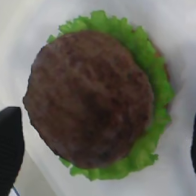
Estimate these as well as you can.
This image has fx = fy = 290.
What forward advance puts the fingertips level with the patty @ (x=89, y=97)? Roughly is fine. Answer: 5 cm
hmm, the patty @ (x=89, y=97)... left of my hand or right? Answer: left
